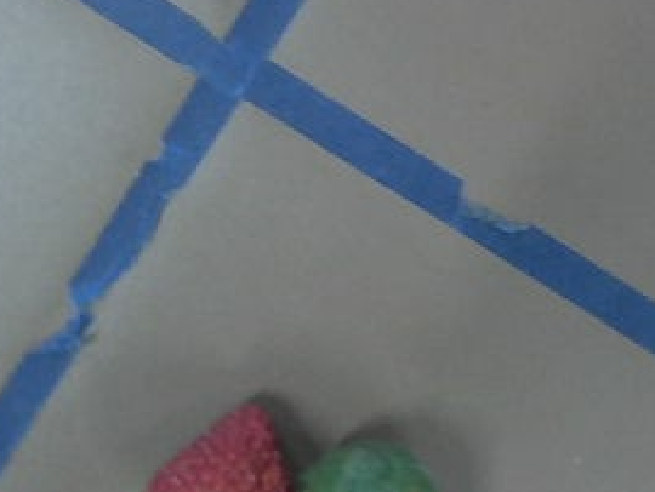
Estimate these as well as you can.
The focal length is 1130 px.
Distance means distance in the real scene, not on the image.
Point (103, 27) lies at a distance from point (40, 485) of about 0.105 metres.
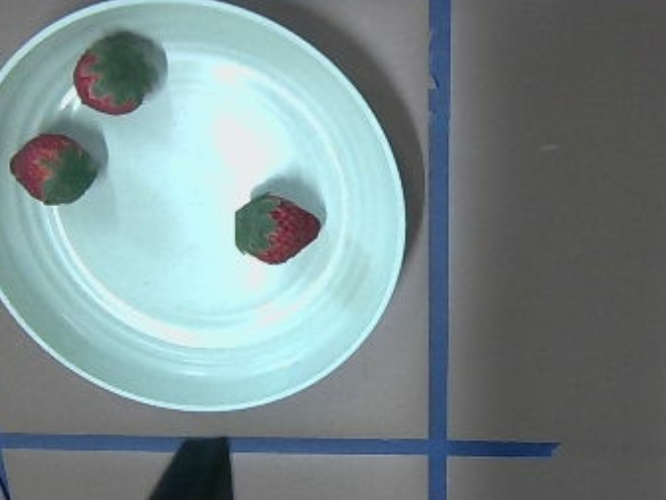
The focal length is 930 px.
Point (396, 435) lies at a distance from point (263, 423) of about 0.069 metres.
